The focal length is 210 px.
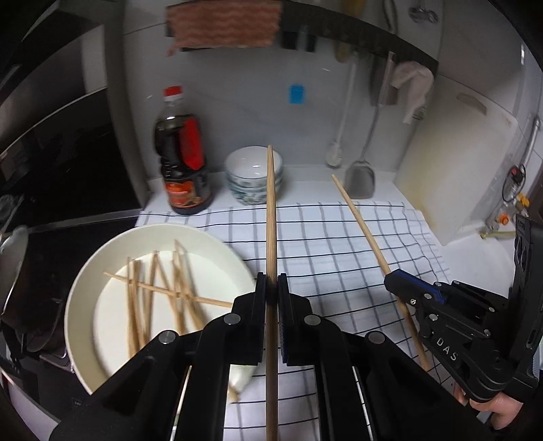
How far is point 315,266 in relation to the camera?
14.04 inches

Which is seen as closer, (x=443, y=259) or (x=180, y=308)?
(x=180, y=308)

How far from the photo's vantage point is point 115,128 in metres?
0.267

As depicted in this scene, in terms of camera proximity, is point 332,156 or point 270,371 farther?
point 332,156

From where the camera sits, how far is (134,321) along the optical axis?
9.07 inches

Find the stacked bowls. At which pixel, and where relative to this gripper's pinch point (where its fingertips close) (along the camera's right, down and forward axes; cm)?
[253,170], offset (-3.6, -15.0, 27.7)

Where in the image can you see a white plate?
(80, 305)

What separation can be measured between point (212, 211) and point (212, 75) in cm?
28.4

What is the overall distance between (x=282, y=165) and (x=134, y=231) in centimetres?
29.5

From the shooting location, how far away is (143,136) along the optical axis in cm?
36.8

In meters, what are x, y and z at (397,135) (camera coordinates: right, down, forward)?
(0.355, -0.259, 0.469)

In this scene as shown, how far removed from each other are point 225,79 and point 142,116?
0.192 m

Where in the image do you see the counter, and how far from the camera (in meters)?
[305,176], 0.526 meters

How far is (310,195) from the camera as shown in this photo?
497 mm

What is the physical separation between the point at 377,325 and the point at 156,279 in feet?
1.187

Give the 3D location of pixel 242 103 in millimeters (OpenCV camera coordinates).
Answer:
(-59, -255, 372)

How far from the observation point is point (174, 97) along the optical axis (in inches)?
10.58

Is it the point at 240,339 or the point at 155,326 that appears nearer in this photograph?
the point at 240,339

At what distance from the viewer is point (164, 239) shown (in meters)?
0.306

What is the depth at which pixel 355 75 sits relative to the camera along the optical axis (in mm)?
341
